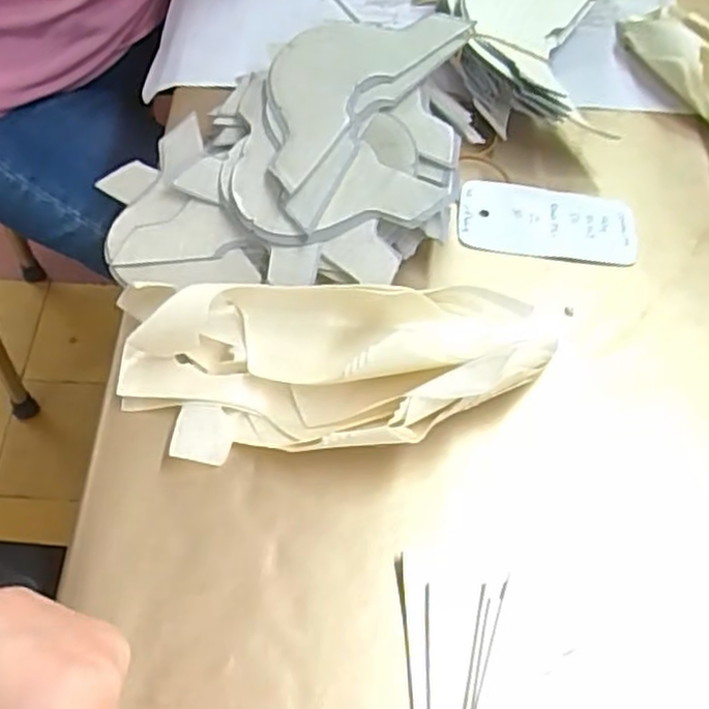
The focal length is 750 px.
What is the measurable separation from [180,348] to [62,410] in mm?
822

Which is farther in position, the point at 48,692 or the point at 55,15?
the point at 55,15

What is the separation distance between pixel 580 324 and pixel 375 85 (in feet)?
0.561

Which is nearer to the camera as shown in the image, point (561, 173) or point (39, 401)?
point (561, 173)

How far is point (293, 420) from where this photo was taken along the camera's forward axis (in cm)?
37.2

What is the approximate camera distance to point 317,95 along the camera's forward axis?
417 millimetres

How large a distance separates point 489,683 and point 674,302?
230 mm

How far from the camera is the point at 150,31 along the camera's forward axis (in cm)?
65.5

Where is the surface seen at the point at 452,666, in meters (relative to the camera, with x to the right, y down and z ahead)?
(0.041, 0.130, 0.314)

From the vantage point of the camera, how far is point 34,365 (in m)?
1.137

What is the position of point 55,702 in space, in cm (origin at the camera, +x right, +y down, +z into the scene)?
(-7.9, 9.2, 19.5)

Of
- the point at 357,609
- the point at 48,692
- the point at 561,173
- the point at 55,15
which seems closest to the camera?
the point at 48,692

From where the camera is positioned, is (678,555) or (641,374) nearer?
(678,555)

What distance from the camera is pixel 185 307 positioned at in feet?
1.184

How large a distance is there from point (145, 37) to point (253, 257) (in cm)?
35.4

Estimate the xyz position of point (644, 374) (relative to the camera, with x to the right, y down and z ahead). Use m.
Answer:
(0.149, 0.010, 0.395)

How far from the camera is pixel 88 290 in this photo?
1219 millimetres

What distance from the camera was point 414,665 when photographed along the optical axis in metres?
0.316

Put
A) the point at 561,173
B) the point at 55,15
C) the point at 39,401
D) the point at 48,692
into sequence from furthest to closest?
the point at 39,401 → the point at 55,15 → the point at 561,173 → the point at 48,692

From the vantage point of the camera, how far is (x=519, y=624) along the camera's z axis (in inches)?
12.67

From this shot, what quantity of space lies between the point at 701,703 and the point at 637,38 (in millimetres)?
401

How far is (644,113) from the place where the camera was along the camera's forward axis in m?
0.493

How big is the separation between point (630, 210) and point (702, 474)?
163 mm
